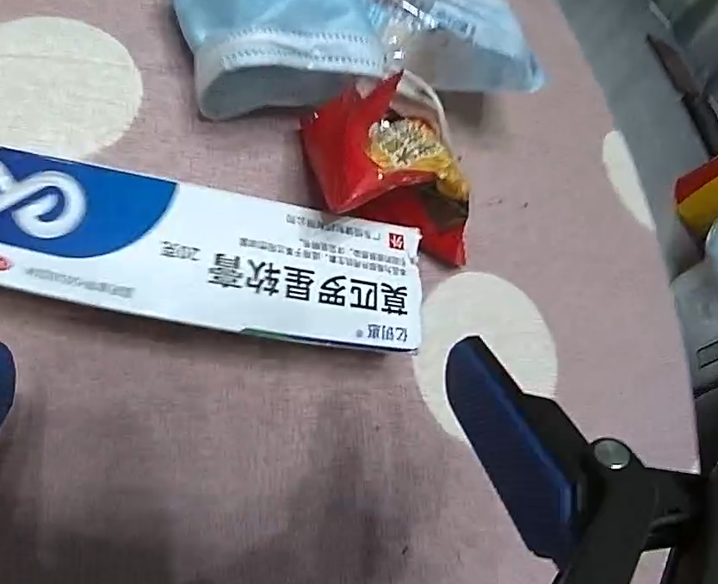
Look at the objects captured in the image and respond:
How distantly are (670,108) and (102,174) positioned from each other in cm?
182.2

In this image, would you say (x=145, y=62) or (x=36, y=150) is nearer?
(x=36, y=150)

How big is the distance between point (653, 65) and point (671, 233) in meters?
0.804

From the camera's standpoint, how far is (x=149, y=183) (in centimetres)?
13.5

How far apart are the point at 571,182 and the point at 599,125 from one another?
0.075m

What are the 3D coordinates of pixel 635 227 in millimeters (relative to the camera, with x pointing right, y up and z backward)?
(168, 29, -285)

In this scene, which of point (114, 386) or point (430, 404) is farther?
point (430, 404)

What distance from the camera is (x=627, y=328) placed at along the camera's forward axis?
24.9 cm

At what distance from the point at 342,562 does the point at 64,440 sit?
8.9 cm

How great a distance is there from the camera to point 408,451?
0.171 meters

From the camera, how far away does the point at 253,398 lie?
0.153 m

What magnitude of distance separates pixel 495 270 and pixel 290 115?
10.4 cm

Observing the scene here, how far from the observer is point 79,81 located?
6.14 inches

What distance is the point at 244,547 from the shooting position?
13.8cm

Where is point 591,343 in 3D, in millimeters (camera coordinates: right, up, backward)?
(110, -27, -232)

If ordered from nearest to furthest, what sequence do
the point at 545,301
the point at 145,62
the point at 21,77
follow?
the point at 21,77 → the point at 145,62 → the point at 545,301

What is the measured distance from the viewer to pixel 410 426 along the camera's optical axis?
175 mm

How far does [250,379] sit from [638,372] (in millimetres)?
199

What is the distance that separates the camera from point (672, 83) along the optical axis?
1.592 m

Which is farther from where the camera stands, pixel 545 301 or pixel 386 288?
pixel 545 301

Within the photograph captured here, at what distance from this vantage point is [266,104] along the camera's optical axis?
170mm

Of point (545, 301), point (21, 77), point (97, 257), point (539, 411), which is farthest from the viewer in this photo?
point (545, 301)

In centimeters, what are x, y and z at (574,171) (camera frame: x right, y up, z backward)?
(12.2, 5.9, -27.1)
